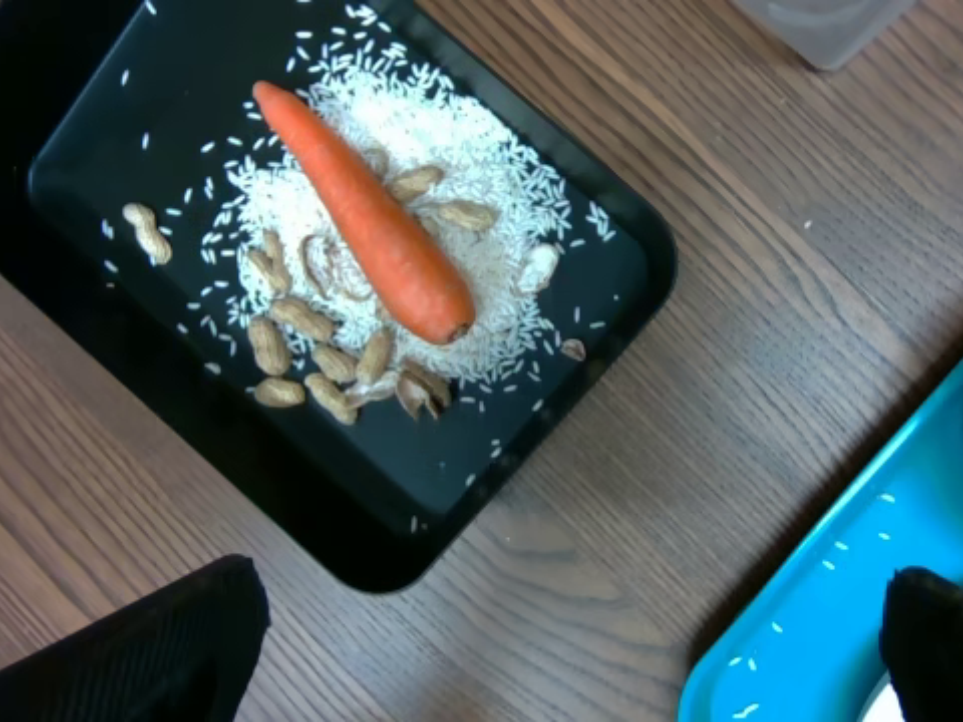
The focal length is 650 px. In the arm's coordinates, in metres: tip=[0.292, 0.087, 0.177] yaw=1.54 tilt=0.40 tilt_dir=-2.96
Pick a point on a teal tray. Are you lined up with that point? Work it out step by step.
Teal tray: pixel (789, 668)
Spot straight below the gripper: (611, 415)
Offset right in the image ~ 0.077 m
Offset up in the image ~ -0.108 m
Image right, in the arm's axes = (cos(yaw), sin(yaw)) = (cos(1.54), sin(1.54)) = (0.031, 1.000)
Image up, in the arm's axes = (-sin(yaw), cos(yaw)) = (-1.000, 0.031)
Move = offset right * image right + offset up * image up = 0.077 * (0.031, 1.000) + (-0.108) * (-1.000, 0.031) = (0.110, 0.074) m
Target = tip + move = (0.292, 0.087) + (0.110, 0.074) = (0.402, 0.161) m
Length of the move = sqrt(0.110**2 + 0.074**2) = 0.133 m
Lined up (within 0.02 m)? 0.133 >= 0.02, so no
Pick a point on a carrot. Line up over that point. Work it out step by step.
Carrot: pixel (420, 287)
Spot straight below the gripper: (611, 415)
Offset right in the image ~ -0.070 m
Offset up in the image ~ 0.052 m
Image right, in the arm's axes = (cos(yaw), sin(yaw)) = (cos(1.54), sin(1.54)) = (0.031, 1.000)
Image up, in the arm's axes = (-sin(yaw), cos(yaw)) = (-1.000, 0.031)
Move = offset right * image right + offset up * image up = -0.070 * (0.031, 1.000) + 0.052 * (-1.000, 0.031) = (-0.054, -0.068) m
Target = tip + move = (0.292, 0.087) + (-0.054, -0.068) = (0.238, 0.019) m
Length of the move = sqrt((-0.054)**2 + (-0.068)**2) = 0.087 m
Lined up before the move (within 0.02 m)? 0.087 >= 0.02, so no
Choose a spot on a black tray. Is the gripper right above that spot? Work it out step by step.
Black tray: pixel (41, 163)
Spot straight below the gripper: (611, 415)
Offset right in the image ~ -0.263 m
Offset up in the image ~ 0.111 m
Image right, in the arm's axes = (cos(yaw), sin(yaw)) = (cos(1.54), sin(1.54)) = (0.031, 1.000)
Image up, in the arm's axes = (-sin(yaw), cos(yaw)) = (-1.000, 0.031)
Move = offset right * image right + offset up * image up = -0.263 * (0.031, 1.000) + 0.111 * (-1.000, 0.031) = (-0.119, -0.260) m
Target = tip + move = (0.292, 0.087) + (-0.119, -0.260) = (0.173, -0.173) m
Length of the move = sqrt((-0.119)**2 + (-0.260)**2) = 0.286 m
Lined up (within 0.02 m)? 0.286 >= 0.02, so no
